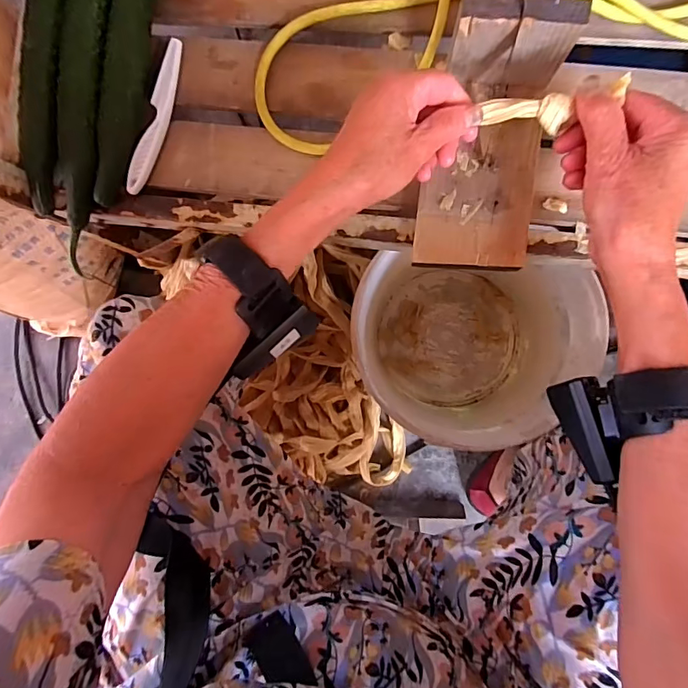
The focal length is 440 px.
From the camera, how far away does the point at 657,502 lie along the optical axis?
23.7 centimetres

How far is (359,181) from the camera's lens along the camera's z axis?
251 millimetres

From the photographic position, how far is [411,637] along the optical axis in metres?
0.317

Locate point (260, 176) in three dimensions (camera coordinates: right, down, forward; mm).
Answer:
(-71, -142, 374)

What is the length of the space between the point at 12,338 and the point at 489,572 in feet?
2.690

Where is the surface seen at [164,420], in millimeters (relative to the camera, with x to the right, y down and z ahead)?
(-101, 43, 247)

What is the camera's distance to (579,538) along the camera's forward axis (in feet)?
1.005

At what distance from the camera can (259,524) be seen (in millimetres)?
368

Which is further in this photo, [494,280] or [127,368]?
[494,280]

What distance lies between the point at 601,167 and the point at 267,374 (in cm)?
48.5

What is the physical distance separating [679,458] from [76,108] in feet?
1.606

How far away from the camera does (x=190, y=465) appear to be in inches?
12.93

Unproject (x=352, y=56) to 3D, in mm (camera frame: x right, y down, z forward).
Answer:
(7, -241, 368)

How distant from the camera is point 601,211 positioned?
0.823ft

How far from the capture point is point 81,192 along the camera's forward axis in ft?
1.225

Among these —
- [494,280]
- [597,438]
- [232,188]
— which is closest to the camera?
[597,438]

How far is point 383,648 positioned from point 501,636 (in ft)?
0.304

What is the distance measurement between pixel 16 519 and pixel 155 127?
0.317m

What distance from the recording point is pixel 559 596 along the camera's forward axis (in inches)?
12.13

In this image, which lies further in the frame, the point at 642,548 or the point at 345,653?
the point at 345,653

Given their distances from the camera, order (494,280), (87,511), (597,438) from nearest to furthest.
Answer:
(87,511) → (597,438) → (494,280)

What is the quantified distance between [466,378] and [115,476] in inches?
22.21

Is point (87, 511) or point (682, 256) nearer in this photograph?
point (87, 511)
